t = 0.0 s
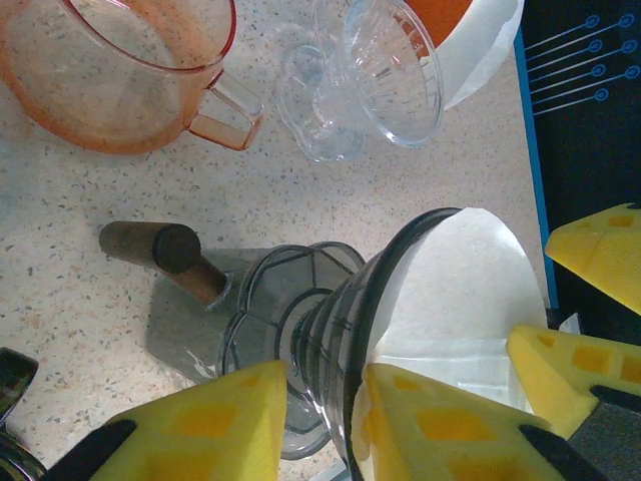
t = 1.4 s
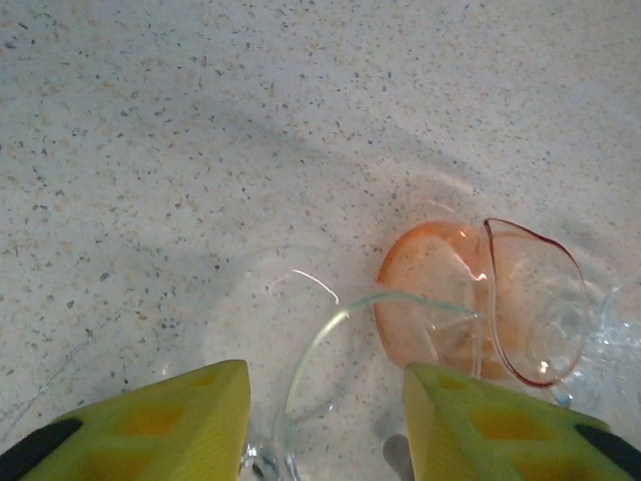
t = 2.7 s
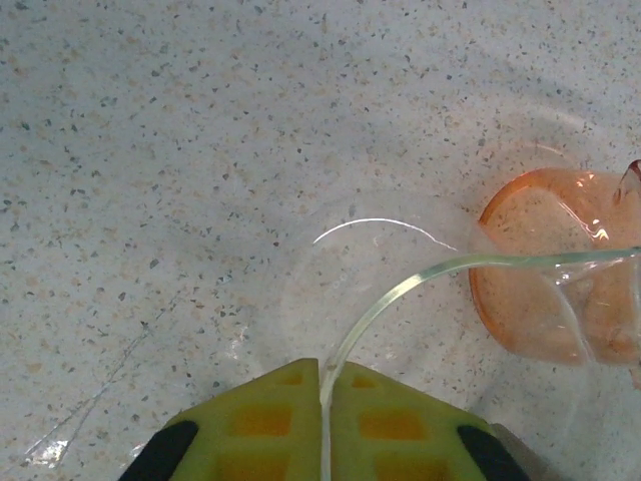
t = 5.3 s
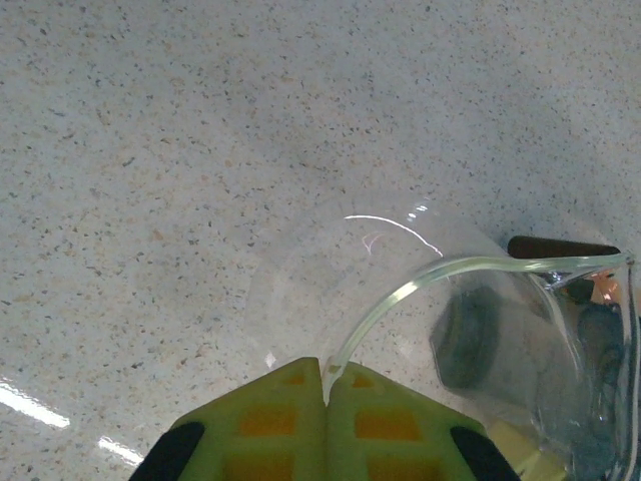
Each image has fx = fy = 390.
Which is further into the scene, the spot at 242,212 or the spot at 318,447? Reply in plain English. Of the spot at 242,212 and the spot at 318,447, the more remote from the camera is the spot at 242,212.
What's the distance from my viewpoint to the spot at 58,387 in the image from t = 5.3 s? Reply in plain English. Along the camera's viewing axis, the spot at 58,387 in the image from t = 5.3 s is 216 millimeters out.
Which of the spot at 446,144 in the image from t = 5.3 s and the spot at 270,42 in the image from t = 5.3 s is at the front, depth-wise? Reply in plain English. Of the spot at 446,144 in the image from t = 5.3 s and the spot at 270,42 in the image from t = 5.3 s, the lower depth value goes to the spot at 270,42 in the image from t = 5.3 s.
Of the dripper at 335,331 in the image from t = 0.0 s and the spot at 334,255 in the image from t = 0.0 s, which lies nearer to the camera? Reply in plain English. Of the two, the dripper at 335,331 in the image from t = 0.0 s and the spot at 334,255 in the image from t = 0.0 s, the one nearest the camera is the dripper at 335,331 in the image from t = 0.0 s.
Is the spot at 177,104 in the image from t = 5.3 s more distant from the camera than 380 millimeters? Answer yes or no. No
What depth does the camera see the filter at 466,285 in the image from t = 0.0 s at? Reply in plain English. The filter at 466,285 in the image from t = 0.0 s sits 136 millimeters from the camera.
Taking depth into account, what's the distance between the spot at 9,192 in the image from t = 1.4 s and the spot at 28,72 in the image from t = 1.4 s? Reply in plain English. The Euclidean distance from the spot at 9,192 in the image from t = 1.4 s to the spot at 28,72 in the image from t = 1.4 s measures 56 millimeters.
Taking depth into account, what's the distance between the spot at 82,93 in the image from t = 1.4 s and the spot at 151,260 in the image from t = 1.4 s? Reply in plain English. As the crow flies, the spot at 82,93 in the image from t = 1.4 s to the spot at 151,260 in the image from t = 1.4 s is 88 millimeters.
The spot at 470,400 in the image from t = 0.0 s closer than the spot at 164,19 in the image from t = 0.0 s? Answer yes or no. Yes
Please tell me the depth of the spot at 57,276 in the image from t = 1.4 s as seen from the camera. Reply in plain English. The scene depth at the spot at 57,276 in the image from t = 1.4 s is 180 millimeters.
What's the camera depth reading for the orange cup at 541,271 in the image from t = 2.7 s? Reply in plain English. The orange cup at 541,271 in the image from t = 2.7 s lies at roughly 202 millimeters from the camera.
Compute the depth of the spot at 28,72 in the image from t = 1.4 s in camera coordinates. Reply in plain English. The depth of the spot at 28,72 in the image from t = 1.4 s is 179 millimeters.
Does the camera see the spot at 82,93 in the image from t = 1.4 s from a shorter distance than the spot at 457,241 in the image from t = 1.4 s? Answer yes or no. Yes
